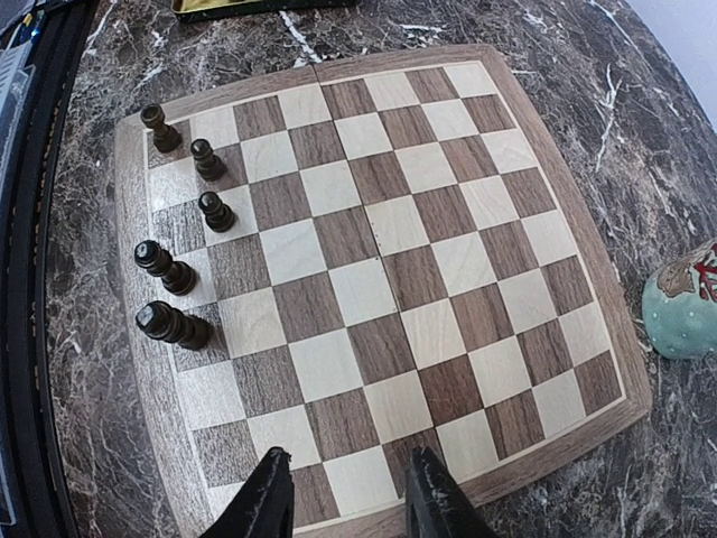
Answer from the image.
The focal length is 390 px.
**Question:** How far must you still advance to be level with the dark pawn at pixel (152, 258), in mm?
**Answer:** 73 millimetres

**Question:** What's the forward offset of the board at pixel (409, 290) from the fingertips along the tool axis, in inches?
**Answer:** 4.4 inches

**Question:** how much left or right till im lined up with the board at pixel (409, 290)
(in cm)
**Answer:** 3.1 centimetres to the right

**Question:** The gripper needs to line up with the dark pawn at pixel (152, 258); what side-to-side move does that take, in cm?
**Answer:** 8.3 centimetres to the left

